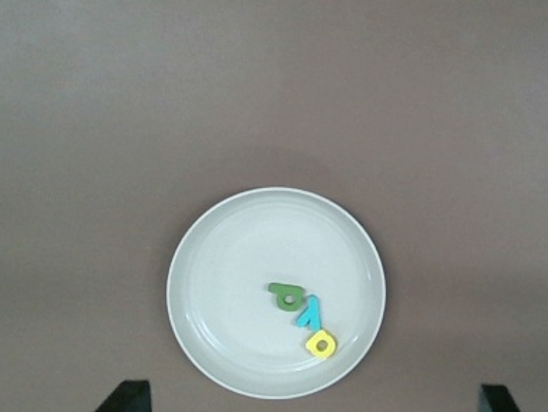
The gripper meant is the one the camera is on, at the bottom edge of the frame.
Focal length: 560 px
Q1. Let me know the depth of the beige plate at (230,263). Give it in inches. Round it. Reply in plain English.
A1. About 20 inches from the camera.

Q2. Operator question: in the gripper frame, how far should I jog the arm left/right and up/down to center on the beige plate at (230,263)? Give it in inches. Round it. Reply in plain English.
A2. Move the gripper 4 inches left and 2 inches down.

